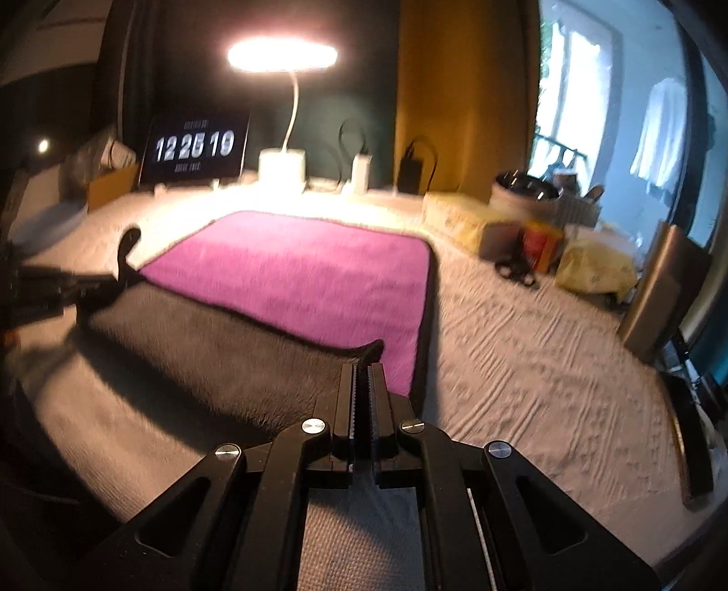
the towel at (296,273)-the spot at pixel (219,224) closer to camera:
the towel at (296,273)
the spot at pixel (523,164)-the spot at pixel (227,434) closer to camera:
the spot at pixel (227,434)
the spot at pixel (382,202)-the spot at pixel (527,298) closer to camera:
the spot at pixel (527,298)
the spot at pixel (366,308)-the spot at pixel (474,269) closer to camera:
the spot at pixel (366,308)
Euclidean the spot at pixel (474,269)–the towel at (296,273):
8.1 inches
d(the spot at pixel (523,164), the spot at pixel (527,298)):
12.4 inches
